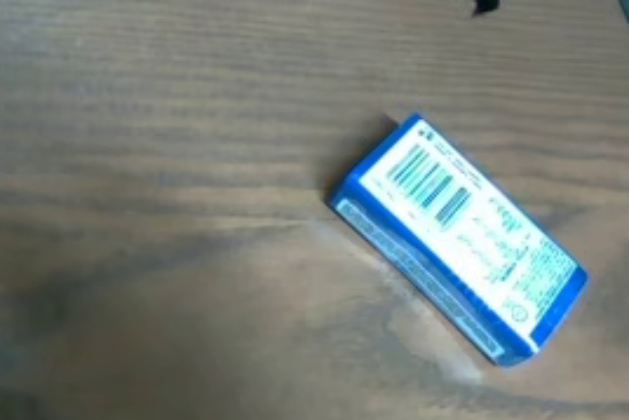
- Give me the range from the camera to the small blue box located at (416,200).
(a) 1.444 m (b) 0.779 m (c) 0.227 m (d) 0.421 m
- (c)
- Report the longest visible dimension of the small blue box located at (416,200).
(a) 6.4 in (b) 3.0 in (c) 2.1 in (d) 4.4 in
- (b)
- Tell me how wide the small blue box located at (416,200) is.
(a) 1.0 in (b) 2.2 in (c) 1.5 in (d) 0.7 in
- (c)
